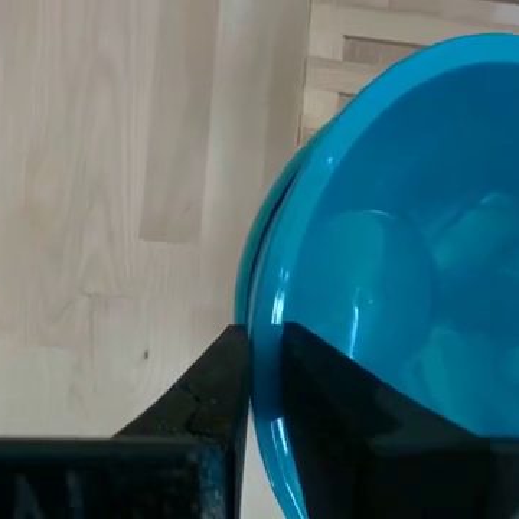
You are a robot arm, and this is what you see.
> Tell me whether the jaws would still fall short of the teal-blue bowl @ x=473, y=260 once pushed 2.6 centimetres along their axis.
yes
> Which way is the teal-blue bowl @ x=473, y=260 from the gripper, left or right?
right
